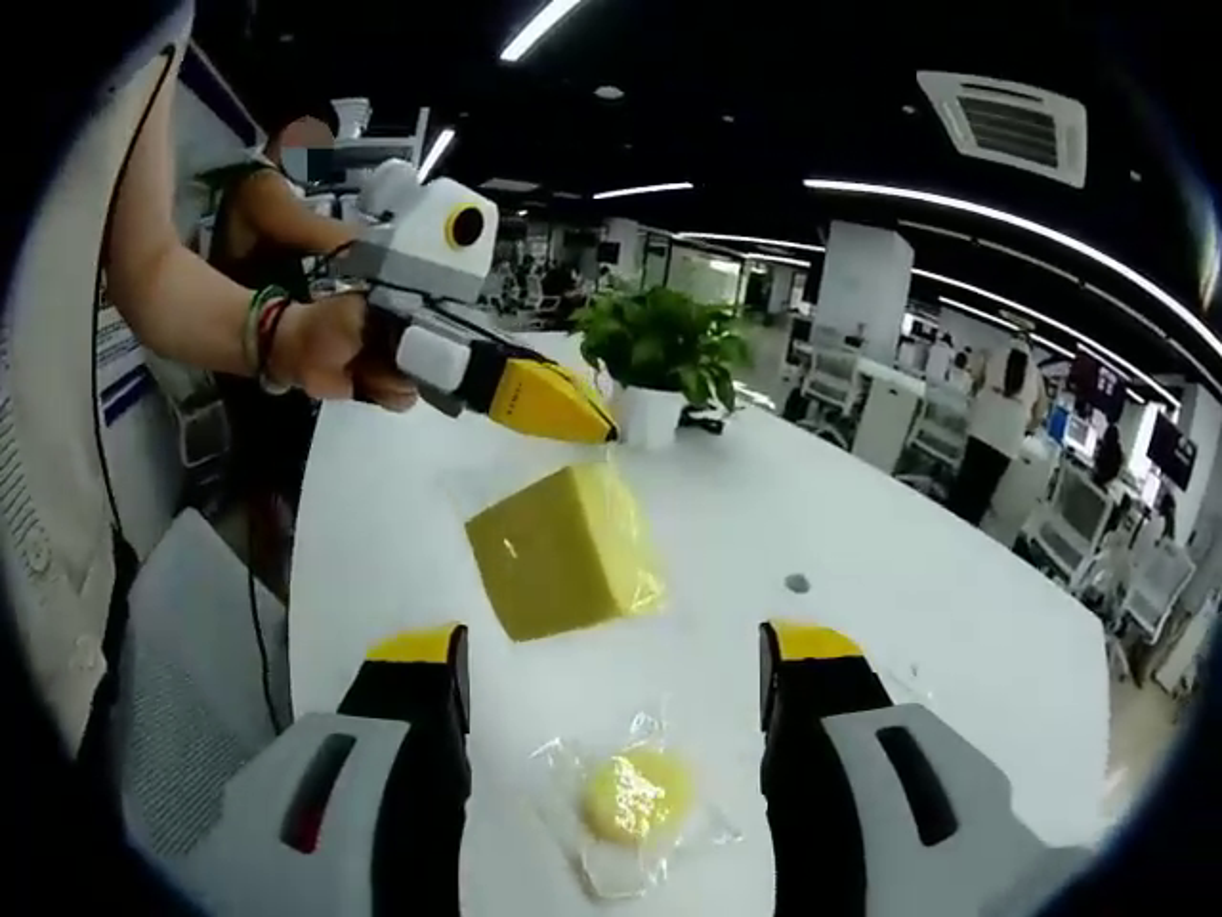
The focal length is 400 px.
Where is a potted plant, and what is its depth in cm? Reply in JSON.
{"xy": [669, 348], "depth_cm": 70.0}
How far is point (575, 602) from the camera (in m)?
0.17
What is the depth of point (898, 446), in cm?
251.7
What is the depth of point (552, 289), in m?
5.90
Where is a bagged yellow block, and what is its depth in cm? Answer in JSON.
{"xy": [562, 549], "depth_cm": 16.9}
